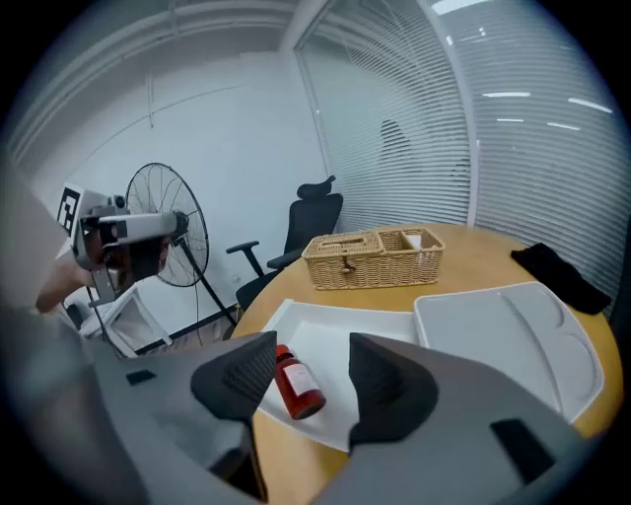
The camera is separated from the spot at (349, 251) by 0.299m.
The camera is separated from the bottle at (298, 385) by 0.137m.
The camera is separated from the spot at (328, 137) by 0.987m.
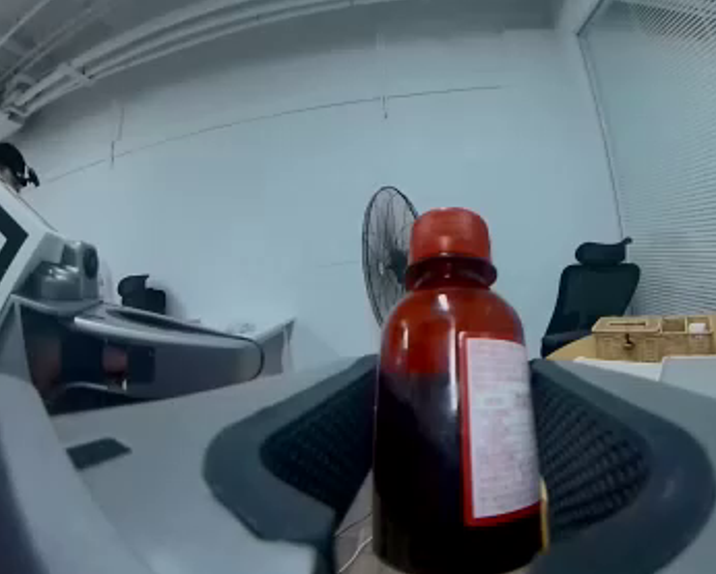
The camera is separated from the small bottle at (456, 417) by 0.093m.
The camera is separated from the spot at (582, 403) by 0.074m.
The camera is separated from the spot at (617, 287) by 1.096m.
